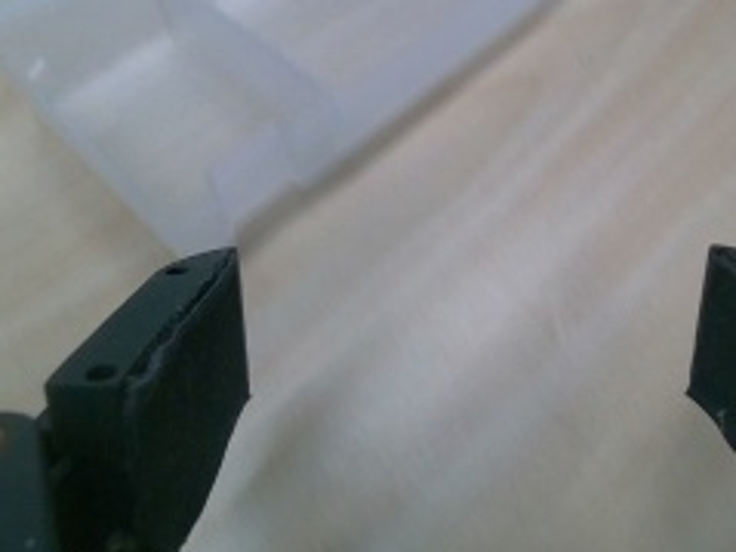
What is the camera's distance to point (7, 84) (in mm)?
171

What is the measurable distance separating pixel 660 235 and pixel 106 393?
0.115 meters

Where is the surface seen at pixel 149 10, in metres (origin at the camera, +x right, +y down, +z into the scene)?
(-0.059, -0.071, 0.180)

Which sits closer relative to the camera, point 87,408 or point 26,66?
point 87,408

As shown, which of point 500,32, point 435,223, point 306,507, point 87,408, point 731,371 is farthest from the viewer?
point 500,32

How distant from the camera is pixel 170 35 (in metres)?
0.175

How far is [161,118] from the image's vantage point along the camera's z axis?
16.2cm

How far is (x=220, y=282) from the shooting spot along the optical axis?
0.303ft

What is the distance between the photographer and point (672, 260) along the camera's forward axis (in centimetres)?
13.5

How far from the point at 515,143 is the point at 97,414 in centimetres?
11.3

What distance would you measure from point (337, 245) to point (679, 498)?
8.1cm

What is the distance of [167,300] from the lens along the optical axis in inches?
3.33

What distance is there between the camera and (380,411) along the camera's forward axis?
0.126 m

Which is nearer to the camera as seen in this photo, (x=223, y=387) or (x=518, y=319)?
(x=223, y=387)

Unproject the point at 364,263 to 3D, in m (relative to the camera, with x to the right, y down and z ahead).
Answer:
(0.000, -0.003, 0.141)

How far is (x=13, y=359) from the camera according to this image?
0.450 feet

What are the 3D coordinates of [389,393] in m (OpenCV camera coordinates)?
(0.004, 0.022, 0.128)

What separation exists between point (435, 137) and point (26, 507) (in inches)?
4.64

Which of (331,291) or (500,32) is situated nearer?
(331,291)

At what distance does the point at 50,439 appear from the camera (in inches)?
2.71

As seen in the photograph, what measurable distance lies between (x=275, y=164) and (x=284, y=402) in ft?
0.183

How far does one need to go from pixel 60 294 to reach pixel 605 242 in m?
0.115

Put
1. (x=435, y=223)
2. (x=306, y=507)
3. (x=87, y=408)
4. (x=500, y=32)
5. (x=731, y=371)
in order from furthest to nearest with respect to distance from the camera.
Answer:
(x=500, y=32)
(x=435, y=223)
(x=306, y=507)
(x=731, y=371)
(x=87, y=408)
